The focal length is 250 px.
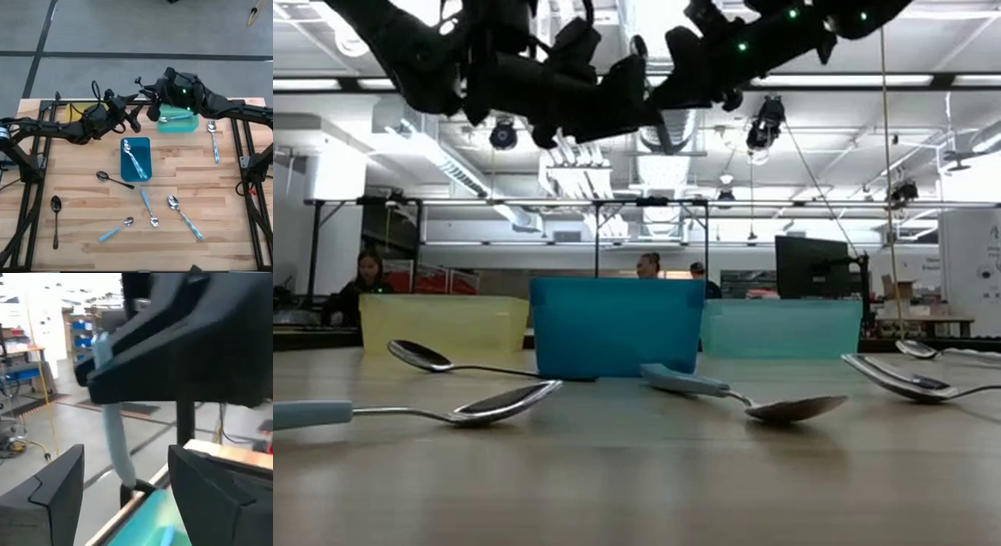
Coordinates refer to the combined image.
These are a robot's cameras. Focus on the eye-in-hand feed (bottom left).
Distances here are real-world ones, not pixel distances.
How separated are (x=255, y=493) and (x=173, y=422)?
3235 millimetres

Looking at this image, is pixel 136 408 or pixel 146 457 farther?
pixel 136 408

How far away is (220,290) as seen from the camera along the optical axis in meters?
0.101

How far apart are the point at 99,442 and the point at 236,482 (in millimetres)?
2729

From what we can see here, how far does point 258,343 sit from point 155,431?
2.911 metres

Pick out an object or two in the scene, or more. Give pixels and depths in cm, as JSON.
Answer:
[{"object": "pale blue handle", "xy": [114, 424], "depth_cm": 11.5}]

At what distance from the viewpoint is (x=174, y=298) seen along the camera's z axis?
0.389ft

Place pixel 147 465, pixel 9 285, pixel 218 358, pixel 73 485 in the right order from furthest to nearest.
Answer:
pixel 9 285
pixel 147 465
pixel 218 358
pixel 73 485

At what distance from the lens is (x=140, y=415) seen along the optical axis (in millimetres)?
3576

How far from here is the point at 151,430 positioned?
3020 millimetres

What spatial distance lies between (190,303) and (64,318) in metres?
6.099

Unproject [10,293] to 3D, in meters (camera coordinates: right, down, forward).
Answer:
(-2.584, -2.395, 4.740)

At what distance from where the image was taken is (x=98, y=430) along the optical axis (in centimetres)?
308.5

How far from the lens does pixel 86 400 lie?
432.8 centimetres

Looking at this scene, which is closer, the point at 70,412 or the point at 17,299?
the point at 70,412

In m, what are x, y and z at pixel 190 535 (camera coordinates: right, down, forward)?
(0.018, 0.043, 0.087)

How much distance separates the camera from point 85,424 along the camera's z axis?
326.4 cm

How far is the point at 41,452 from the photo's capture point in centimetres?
253.2
